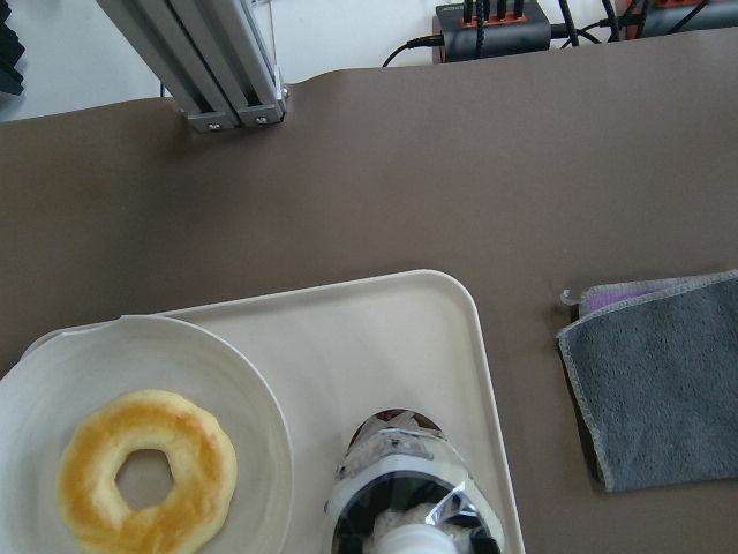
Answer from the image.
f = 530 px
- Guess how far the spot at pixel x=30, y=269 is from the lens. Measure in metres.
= 0.372
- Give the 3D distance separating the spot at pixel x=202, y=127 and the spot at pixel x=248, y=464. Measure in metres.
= 0.230
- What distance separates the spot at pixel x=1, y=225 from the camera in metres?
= 0.378
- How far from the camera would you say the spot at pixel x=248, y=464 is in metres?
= 0.340
